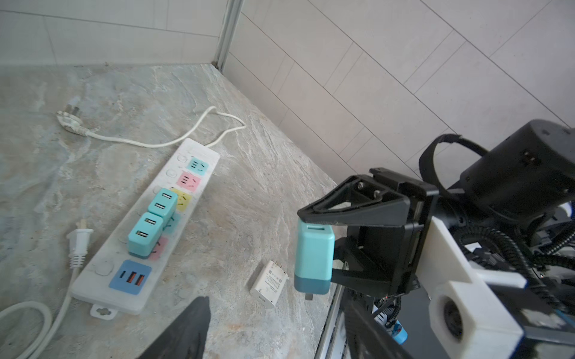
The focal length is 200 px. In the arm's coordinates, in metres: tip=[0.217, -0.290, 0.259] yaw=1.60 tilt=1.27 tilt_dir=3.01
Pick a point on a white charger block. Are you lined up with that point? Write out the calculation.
White charger block: at (269, 282)
Spot straight below the gripper: (187, 358)
Error right in the picture ~ 0.101 m
Error up in the picture ~ 0.097 m
Picture right, in the arm's axes = (cos(yaw), sin(yaw)) = (cos(1.60), sin(1.60)) = (-0.029, 1.000)
Picture up, in the arm's axes = (-sin(yaw), cos(yaw)) = (-1.000, -0.029)
Move = error right * picture right + error up * picture up = 0.101 * (-0.029, 1.000) + 0.097 * (-1.000, -0.029) = (-0.100, 0.098) m
Target = tip + move = (0.217, -0.290) + (-0.100, 0.098) = (0.117, -0.192) m
Length of the move = sqrt((-0.100)**2 + 0.098**2) = 0.140 m
Lined up (within 0.02 m)? 0.140 >= 0.02, so no
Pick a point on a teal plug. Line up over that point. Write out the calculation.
Teal plug: at (314, 258)
Spot straight below the gripper: (187, 358)
Error right in the picture ~ 0.044 m
Error up in the picture ~ 0.041 m
Picture right, in the arm's axes = (cos(yaw), sin(yaw)) = (cos(1.60), sin(1.60)) = (-0.029, 1.000)
Picture up, in the arm's axes = (-sin(yaw), cos(yaw)) = (-1.000, -0.029)
Move = error right * picture right + error up * picture up = 0.044 * (-0.029, 1.000) + 0.041 * (-1.000, -0.029) = (-0.042, 0.043) m
Target = tip + move = (0.217, -0.290) + (-0.042, 0.043) = (0.175, -0.247) m
Length of the move = sqrt((-0.042)**2 + 0.043**2) = 0.060 m
Lined up to begin with (within 0.02 m)? 0.060 >= 0.02, so no
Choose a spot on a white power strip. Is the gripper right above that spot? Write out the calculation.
White power strip: at (99, 280)
Spot straight below the gripper: (187, 358)
Error right in the picture ~ -0.123 m
Error up in the picture ~ 0.061 m
Picture right, in the arm's axes = (cos(yaw), sin(yaw)) = (cos(1.60), sin(1.60)) = (-0.029, 1.000)
Picture up, in the arm's axes = (-sin(yaw), cos(yaw)) = (-1.000, -0.029)
Move = error right * picture right + error up * picture up = -0.123 * (-0.029, 1.000) + 0.061 * (-1.000, -0.029) = (-0.057, -0.125) m
Target = tip + move = (0.217, -0.290) + (-0.057, -0.125) = (0.160, -0.415) m
Length of the move = sqrt((-0.057)**2 + (-0.125)**2) = 0.137 m
Lined up (within 0.02 m)? 0.137 >= 0.02, so no
